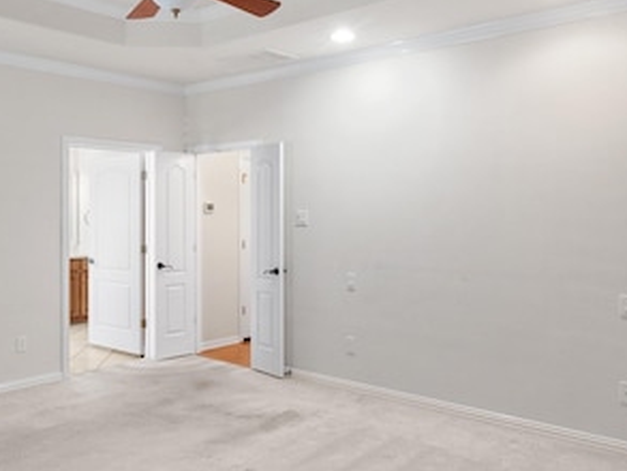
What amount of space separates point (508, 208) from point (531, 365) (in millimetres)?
1045

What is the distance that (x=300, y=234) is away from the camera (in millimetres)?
5720

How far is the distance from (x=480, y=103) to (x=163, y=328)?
3631mm

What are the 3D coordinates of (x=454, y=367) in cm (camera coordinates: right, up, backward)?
(100, -94, -478)

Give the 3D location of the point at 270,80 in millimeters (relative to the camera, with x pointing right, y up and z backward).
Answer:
(-397, 1399, -5898)

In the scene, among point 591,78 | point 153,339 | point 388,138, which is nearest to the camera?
point 591,78

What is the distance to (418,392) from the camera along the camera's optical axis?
4.98m

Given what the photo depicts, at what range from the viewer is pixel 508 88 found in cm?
450

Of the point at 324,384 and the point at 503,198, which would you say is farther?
the point at 324,384

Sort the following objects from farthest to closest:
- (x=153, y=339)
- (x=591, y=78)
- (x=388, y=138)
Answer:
(x=153, y=339) → (x=388, y=138) → (x=591, y=78)

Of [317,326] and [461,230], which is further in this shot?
[317,326]

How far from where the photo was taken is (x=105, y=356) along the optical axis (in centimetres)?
656

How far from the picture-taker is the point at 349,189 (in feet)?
17.6

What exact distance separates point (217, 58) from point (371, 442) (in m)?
3.28

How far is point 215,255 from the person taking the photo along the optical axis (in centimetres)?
709

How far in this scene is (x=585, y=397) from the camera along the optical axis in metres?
4.19

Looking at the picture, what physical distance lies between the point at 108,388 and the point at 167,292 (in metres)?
1.30

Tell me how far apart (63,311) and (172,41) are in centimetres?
246

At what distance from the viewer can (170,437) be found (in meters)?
4.19

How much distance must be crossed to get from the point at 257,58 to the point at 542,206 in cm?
261

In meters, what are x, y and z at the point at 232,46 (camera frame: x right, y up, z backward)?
(-0.64, 1.47, -5.06)

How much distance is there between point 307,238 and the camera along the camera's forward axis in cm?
568
